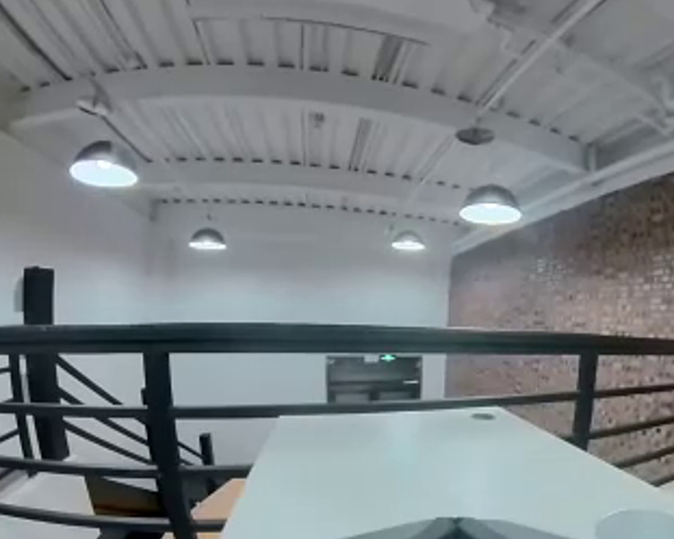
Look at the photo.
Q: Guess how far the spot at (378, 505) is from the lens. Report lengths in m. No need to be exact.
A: 0.36 metres
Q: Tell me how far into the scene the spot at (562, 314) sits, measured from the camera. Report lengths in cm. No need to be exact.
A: 292 centimetres
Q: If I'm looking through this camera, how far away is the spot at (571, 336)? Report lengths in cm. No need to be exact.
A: 89 centimetres
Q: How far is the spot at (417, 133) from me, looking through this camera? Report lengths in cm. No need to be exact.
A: 352 centimetres
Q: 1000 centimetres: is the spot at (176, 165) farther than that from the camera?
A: No
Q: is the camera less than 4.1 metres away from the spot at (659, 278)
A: Yes
